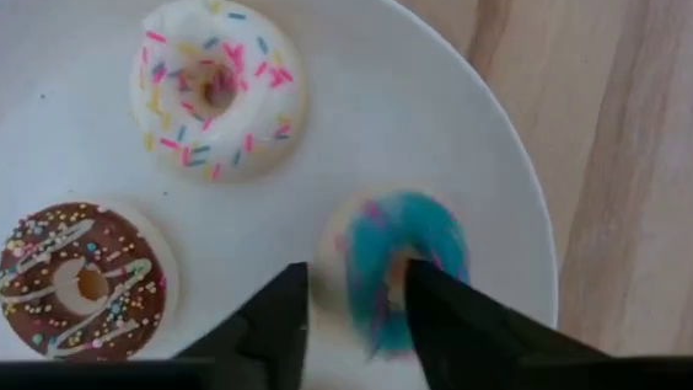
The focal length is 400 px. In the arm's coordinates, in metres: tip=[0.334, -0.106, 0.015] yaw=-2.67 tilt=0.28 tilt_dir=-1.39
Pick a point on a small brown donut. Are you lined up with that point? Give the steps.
Small brown donut: pixel (80, 282)
Spot straight below the gripper: (348, 262)
Offset right in the image ~ -0.077 m
Offset up in the image ~ -0.003 m
Image right, in the arm's axes = (cos(yaw), sin(yaw)) = (cos(-2.67), sin(-2.67)) = (-0.891, -0.454)
Image up, in the arm's axes = (-sin(yaw), cos(yaw)) = (0.454, -0.891)
Move = offset right * image right + offset up * image up = -0.077 * (-0.891, -0.454) + (-0.003) * (0.454, -0.891) = (0.067, 0.038) m
New position = tip + move = (0.334, -0.106) + (0.067, 0.038) = (0.401, -0.068) m
Distance to move = sqrt(0.067**2 + 0.038**2) = 0.077 m
Lined up (within 0.02 m)? 0.077 >= 0.02, so no
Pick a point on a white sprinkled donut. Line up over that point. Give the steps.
White sprinkled donut: pixel (215, 86)
Spot straight below the gripper: (348, 262)
Offset right in the image ~ -0.038 m
Offset up in the image ~ 0.052 m
Image right, in the arm's axes = (cos(yaw), sin(yaw)) = (cos(-2.67), sin(-2.67)) = (-0.891, -0.454)
Image up, in the arm's axes = (-sin(yaw), cos(yaw)) = (0.454, -0.891)
Move = offset right * image right + offset up * image up = -0.038 * (-0.891, -0.454) + 0.052 * (0.454, -0.891) = (0.057, -0.029) m
New position = tip + move = (0.334, -0.106) + (0.057, -0.029) = (0.391, -0.135) m
Distance to move = sqrt(0.057**2 + (-0.029)**2) = 0.064 m
Lined up before the move (within 0.02 m)? 0.064 >= 0.02, so no
